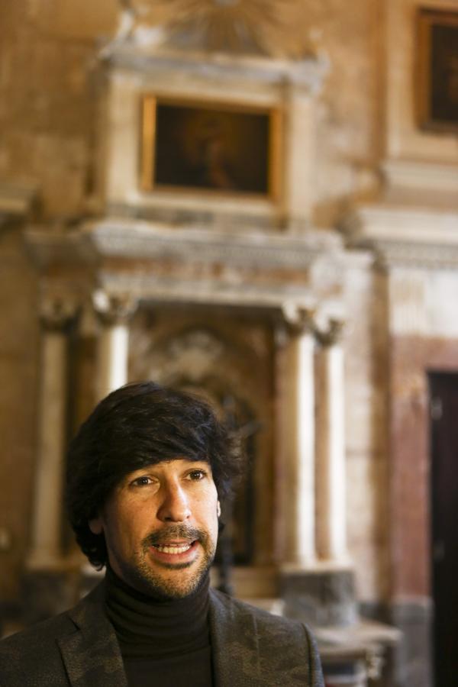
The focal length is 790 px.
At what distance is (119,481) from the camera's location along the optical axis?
5.08 ft

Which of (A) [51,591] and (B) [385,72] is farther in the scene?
(B) [385,72]

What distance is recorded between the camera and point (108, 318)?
20.2 ft

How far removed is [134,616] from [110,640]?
0.06 meters

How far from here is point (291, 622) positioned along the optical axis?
170 centimetres

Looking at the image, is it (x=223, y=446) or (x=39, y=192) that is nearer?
(x=223, y=446)

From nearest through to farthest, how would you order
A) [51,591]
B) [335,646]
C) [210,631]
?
1. [210,631]
2. [335,646]
3. [51,591]

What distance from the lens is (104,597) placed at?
161 cm

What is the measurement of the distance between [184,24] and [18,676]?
6.06m

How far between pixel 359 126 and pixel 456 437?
10.0 ft

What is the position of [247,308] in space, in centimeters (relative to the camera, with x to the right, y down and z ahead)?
(16, -29, 661)

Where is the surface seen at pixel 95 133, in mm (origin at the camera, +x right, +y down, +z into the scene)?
(-1180, -1845, 6914)

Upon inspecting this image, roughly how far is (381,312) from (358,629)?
2751 millimetres

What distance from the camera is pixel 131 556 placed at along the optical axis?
4.88 ft

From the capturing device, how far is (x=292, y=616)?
20.5ft

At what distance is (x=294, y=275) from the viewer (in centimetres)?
643

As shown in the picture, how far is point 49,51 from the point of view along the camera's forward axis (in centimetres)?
702

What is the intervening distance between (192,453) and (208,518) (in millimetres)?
130

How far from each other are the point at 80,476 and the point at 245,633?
472 millimetres

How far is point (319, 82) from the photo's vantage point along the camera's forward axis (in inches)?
264

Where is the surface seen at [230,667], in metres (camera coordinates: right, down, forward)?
(0.00, 0.64, 1.54)

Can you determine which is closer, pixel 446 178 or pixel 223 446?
pixel 223 446

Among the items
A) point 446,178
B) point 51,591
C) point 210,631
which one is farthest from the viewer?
point 446,178
